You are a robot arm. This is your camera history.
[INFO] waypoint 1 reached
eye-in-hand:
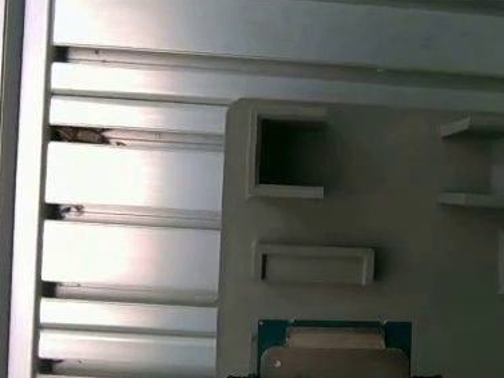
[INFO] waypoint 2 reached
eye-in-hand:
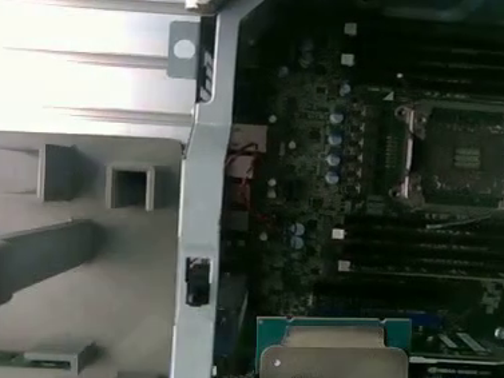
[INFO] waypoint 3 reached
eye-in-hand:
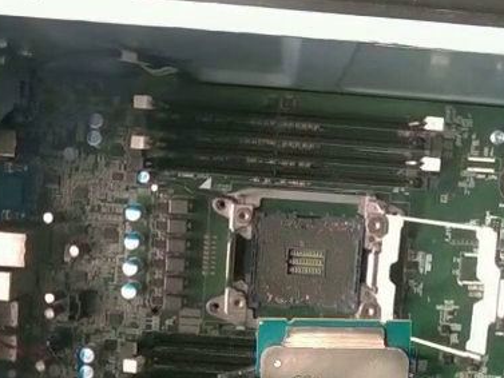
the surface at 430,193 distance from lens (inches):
11.1
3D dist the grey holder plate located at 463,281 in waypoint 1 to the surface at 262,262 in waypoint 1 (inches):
4.0
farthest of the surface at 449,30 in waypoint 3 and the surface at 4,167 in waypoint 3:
surface at 4,167 in waypoint 3
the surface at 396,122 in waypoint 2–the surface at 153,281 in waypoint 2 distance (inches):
8.1
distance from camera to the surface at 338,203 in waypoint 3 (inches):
11.2
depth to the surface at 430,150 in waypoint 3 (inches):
10.6
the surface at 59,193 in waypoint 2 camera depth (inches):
14.6
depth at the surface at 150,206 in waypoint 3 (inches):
11.5
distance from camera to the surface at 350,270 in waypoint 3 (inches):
11.1
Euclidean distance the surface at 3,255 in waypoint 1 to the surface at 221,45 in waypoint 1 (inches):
6.0
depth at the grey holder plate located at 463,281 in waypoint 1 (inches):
10.1
